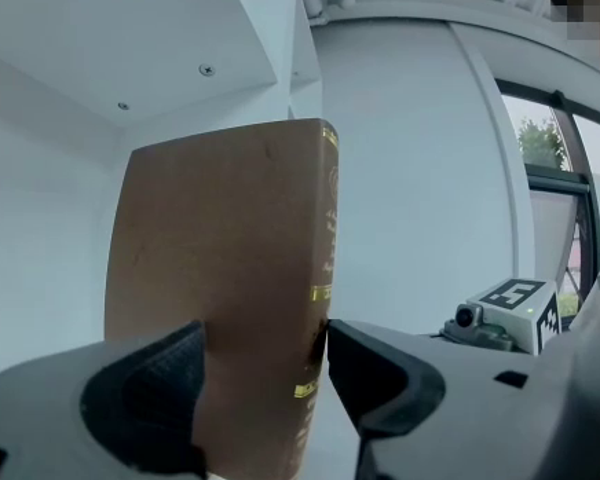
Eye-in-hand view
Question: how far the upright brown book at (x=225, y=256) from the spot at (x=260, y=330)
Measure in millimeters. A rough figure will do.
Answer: Approx. 34 mm.

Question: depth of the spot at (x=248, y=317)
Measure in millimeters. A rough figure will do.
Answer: Approx. 81 mm.

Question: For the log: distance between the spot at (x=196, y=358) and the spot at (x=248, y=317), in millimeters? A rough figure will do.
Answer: Approx. 28 mm.

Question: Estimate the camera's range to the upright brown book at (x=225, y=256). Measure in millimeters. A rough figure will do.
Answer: Approx. 85 mm.

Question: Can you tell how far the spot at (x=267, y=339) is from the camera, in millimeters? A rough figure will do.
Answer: Approx. 79 mm.

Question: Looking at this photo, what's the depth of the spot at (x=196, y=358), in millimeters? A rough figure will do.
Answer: Approx. 73 mm.

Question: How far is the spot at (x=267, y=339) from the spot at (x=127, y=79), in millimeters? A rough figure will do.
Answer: Approx. 240 mm.

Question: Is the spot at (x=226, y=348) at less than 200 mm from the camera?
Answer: Yes.

